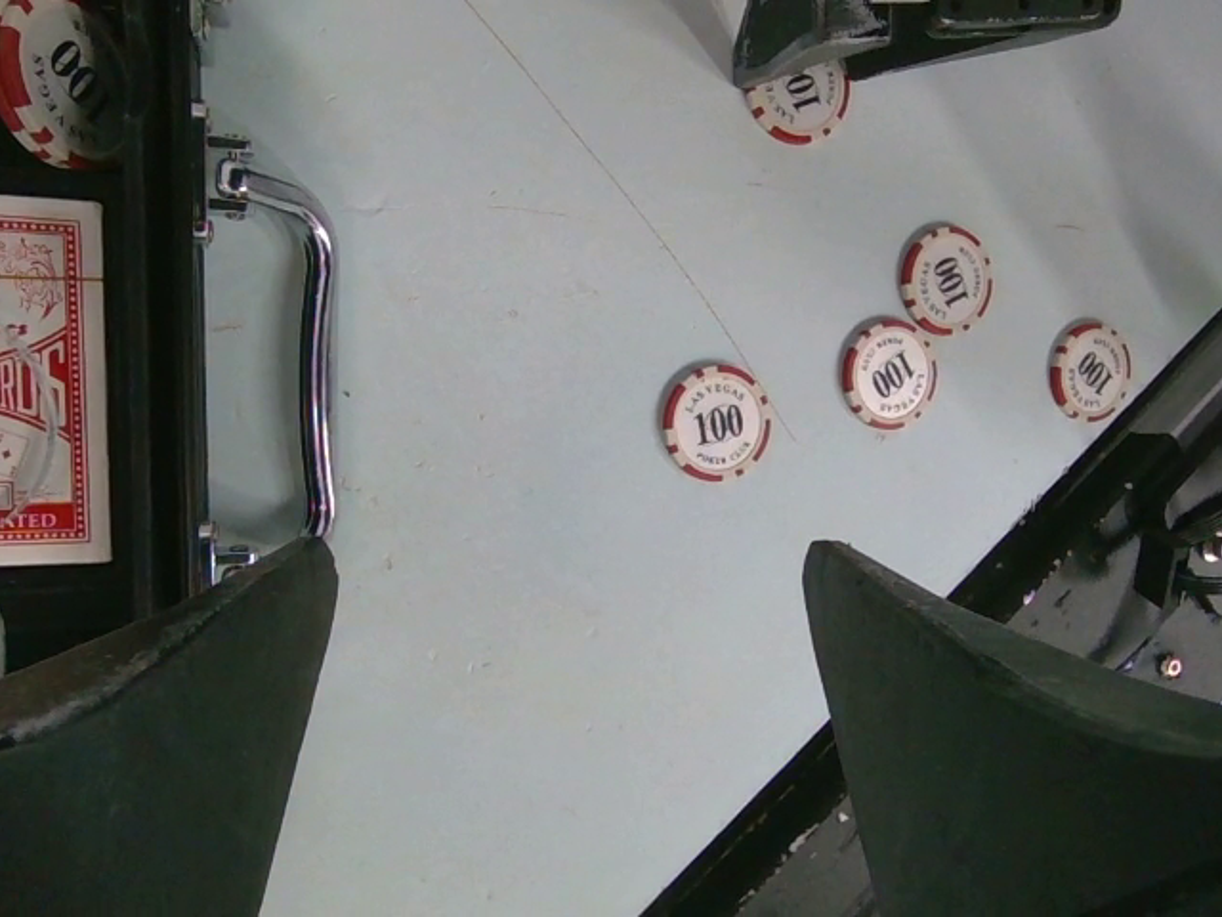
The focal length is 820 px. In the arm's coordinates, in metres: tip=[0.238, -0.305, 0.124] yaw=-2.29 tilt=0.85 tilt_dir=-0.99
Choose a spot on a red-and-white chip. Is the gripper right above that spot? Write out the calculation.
Red-and-white chip: at (718, 405)
Spot straight below the gripper: (455, 491)
Error right in the picture: about 0.091 m
Error up in the picture: about 0.027 m
Picture right, in the arm's axes = (cos(yaw), sin(yaw)) = (cos(-2.29), sin(-2.29)) = (-0.659, -0.752)
Picture up, in the arm's axes = (-sin(yaw), cos(yaw)) = (0.752, -0.659)
Move = error right * picture right + error up * picture up = 0.091 * (-0.659, -0.752) + 0.027 * (0.752, -0.659) = (-0.040, -0.086) m
Target = tip + move = (0.238, -0.305) + (-0.040, -0.086) = (0.198, -0.391) m
Distance to move = sqrt((-0.040)^2 + (-0.086)^2) = 0.095 m
Lined up (within 0.02 m)? 0.095 >= 0.02, so no
